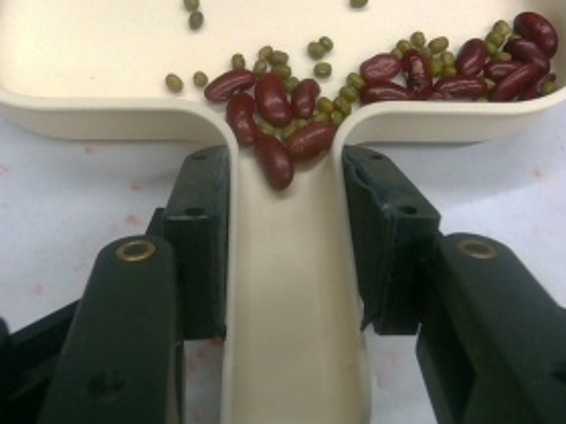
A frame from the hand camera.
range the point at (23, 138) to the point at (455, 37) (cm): 13.1
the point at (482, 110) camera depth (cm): 10.2
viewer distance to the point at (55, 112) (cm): 9.4
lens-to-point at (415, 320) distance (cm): 7.5
